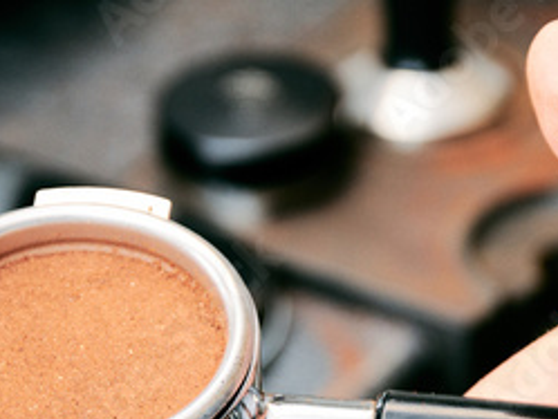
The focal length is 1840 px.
more distant of the ground coffee @ [72, 343] / the black knob @ [252, 119]:
the black knob
the ground coffee @ [72, 343] distance from the black knob @ [252, 119]:
20 cm
larger camera distance the spot at pixel [424, 68] or the spot at pixel [550, 364]:
the spot at pixel [424, 68]
farther from lens, the spot at pixel [153, 299] or the spot at pixel [258, 256]:
the spot at pixel [258, 256]
